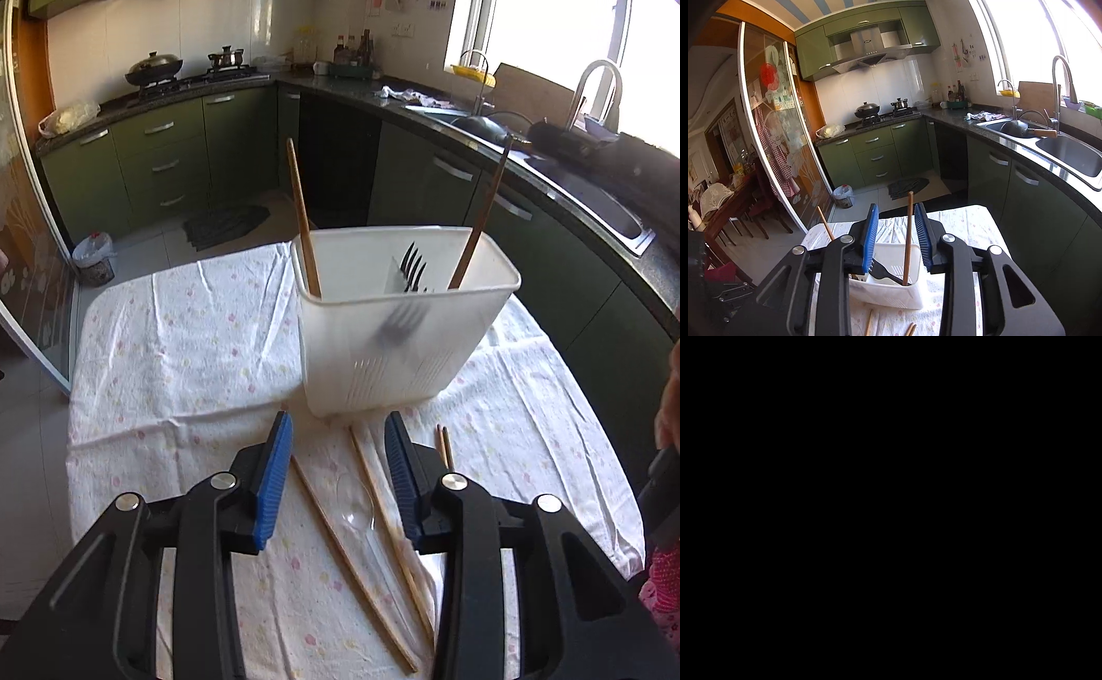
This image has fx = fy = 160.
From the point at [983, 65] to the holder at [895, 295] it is 1.66 meters.
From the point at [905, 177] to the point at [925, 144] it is 0.49 meters.
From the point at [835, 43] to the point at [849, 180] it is 1.93 meters.
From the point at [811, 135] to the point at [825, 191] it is 0.68 meters.
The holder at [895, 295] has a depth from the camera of 0.16 meters.
